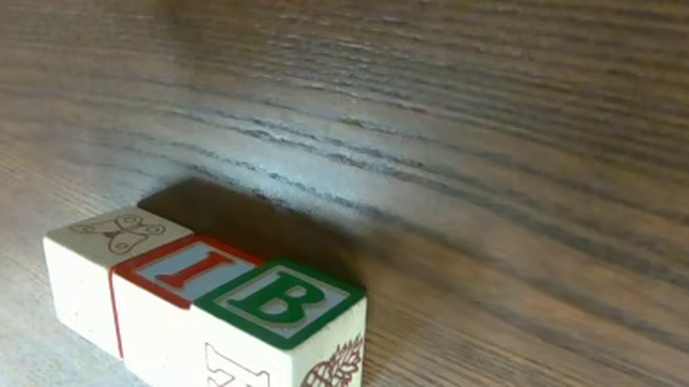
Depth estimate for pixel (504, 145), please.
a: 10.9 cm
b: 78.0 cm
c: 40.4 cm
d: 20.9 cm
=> a: 10.9 cm
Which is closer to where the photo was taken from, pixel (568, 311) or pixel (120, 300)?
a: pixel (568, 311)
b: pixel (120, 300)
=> a: pixel (568, 311)
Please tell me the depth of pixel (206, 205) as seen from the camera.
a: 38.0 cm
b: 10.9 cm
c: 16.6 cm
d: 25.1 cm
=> c: 16.6 cm
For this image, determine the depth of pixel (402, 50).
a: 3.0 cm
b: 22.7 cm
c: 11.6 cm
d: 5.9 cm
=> c: 11.6 cm
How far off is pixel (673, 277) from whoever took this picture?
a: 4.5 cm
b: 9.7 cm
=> b: 9.7 cm
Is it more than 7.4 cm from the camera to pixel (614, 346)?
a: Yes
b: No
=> a: Yes
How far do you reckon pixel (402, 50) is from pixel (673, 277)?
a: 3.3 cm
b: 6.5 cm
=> b: 6.5 cm
